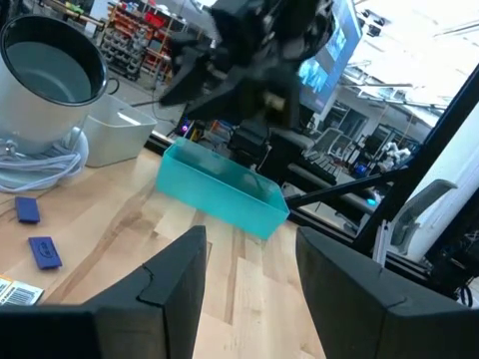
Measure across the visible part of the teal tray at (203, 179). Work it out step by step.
Physical span ≈ 23.8 cm
Edge pixels: (163, 160), (285, 218)
Apparent span = sqrt((285 - 163)^2 + (218 - 160)^2) = 135 px
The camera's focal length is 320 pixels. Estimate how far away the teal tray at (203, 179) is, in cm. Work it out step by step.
Distance = focal length * physical span / apparent span = 320 * 23.8 / 135 = 56.4 cm
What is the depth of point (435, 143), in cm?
64.7
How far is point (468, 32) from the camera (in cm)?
356.2
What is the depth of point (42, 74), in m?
0.397
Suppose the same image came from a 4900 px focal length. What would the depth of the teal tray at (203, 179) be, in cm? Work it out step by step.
Distance = focal length * physical span / apparent span = 4900 * 23.8 / 135 = 863.9 cm
